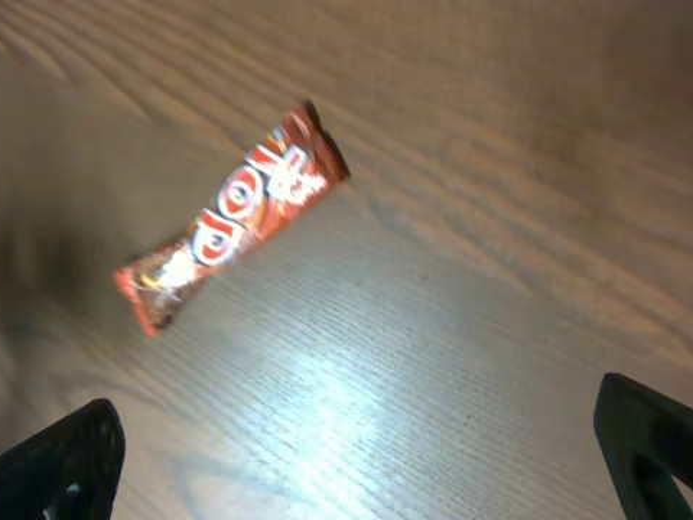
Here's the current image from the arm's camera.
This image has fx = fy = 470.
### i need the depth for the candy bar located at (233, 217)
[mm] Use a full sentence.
Along the camera's viewing axis, the candy bar located at (233, 217) is 276 mm out.

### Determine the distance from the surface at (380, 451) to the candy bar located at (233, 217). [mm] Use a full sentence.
A string stretched from the surface at (380, 451) to the candy bar located at (233, 217) would measure 166 mm.

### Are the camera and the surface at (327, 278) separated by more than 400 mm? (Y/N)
N.

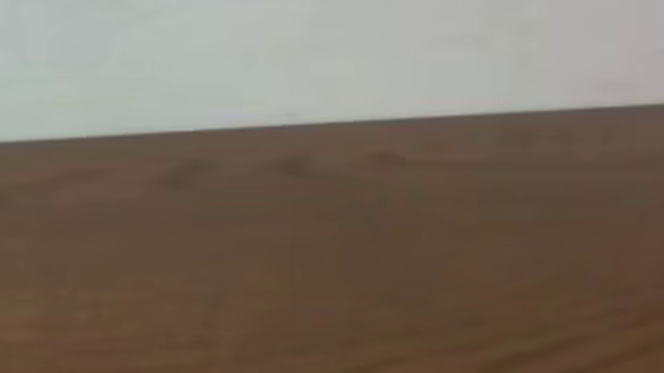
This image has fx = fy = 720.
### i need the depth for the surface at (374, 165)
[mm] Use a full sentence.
Along the camera's viewing axis, the surface at (374, 165) is 563 mm out.

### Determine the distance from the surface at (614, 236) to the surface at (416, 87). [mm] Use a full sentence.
A string stretched from the surface at (614, 236) to the surface at (416, 87) would measure 210 mm.

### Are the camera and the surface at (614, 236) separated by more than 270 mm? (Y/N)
Y.

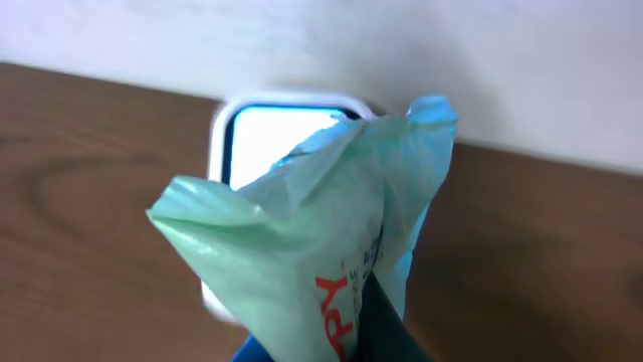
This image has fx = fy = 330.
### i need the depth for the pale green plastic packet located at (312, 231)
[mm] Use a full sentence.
Along the camera's viewing axis, the pale green plastic packet located at (312, 231) is 70 mm out.

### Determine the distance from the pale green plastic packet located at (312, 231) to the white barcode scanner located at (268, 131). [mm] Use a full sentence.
A string stretched from the pale green plastic packet located at (312, 231) to the white barcode scanner located at (268, 131) would measure 98 mm.

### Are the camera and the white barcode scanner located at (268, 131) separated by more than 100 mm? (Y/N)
Y.

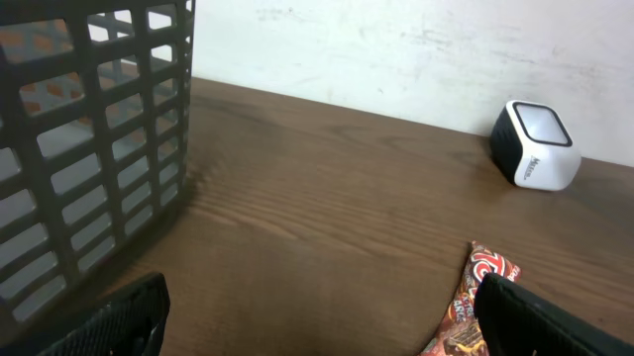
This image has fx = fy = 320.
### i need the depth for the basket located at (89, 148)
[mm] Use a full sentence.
Along the camera's viewing axis, the basket located at (89, 148) is 168 mm out.

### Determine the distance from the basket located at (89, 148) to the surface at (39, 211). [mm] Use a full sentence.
A string stretched from the basket located at (89, 148) to the surface at (39, 211) would measure 37 mm.

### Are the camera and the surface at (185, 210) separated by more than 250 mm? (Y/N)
Y.

